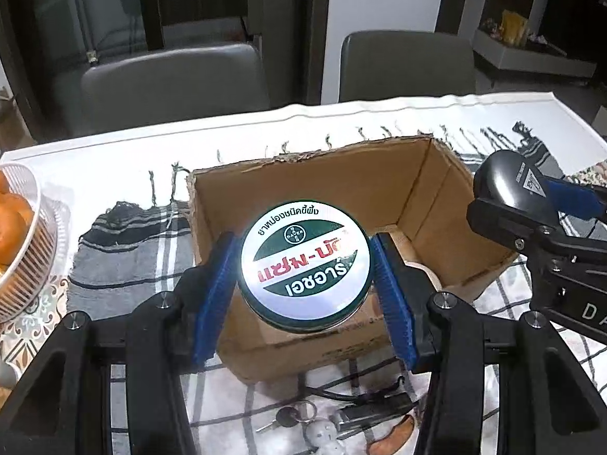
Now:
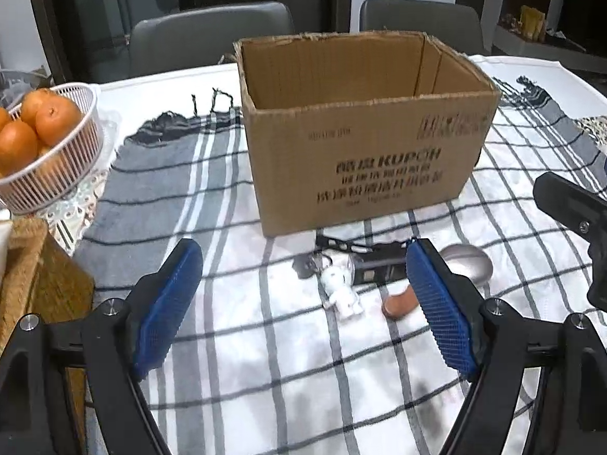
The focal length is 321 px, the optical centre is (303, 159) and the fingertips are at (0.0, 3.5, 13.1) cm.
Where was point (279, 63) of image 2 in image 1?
[248, 190]
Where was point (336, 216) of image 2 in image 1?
[317, 357]
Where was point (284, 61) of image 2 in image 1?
[253, 188]
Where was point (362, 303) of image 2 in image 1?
[347, 451]
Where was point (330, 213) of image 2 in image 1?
[311, 354]
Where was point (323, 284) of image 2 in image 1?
[309, 439]
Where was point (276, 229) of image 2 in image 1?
[255, 376]
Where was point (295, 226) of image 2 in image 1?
[275, 372]
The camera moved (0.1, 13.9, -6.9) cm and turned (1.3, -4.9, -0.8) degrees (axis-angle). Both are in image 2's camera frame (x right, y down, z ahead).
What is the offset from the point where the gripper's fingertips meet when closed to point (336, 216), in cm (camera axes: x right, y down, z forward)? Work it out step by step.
Same point in image 1: (317, 357)
Lens distortion: too large to triangulate
Depth ≈ 31.2 cm
Right of the camera ≈ 3.2 cm
Down from the camera ≈ 5.7 cm
Offset = (right, down, depth) - fingertips = (3.2, 5.7, 31.2) - (0.0, 3.5, 13.1) = (3.2, 2.2, 18.1) cm
If I closed now, would that point be between the fingertips? no
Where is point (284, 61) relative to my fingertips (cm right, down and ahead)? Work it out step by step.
Same point in image 1: (253, 188)
Lens distortion: small
Corrected for the turn = (253, 188) rotated by (-1.3, 4.9, 0.8) degrees = (280, 195)
Disparity in y = 195 - 61 = 134 px
Pixels from centre = 195 - 159 = 36 px
Depth = (focal length × move down - pixels from centre × move ahead) / disparity = (321 × 13.9 - 36 × (-6.9)) / 134 = (4461.9 - (-248.4)) / 134 = 4710.3 / 134 = 35.2 cm
Right of the camera ≈ -2.2 cm
Down from the camera ≈ -11.1 cm
Offset = (right, down, depth) - fingertips = (-2.2, -11.1, 35.2) - (0.0, 3.5, 13.1) = (-2.2, -14.6, 22.1) cm
If I closed now, would that point be between the fingertips? no
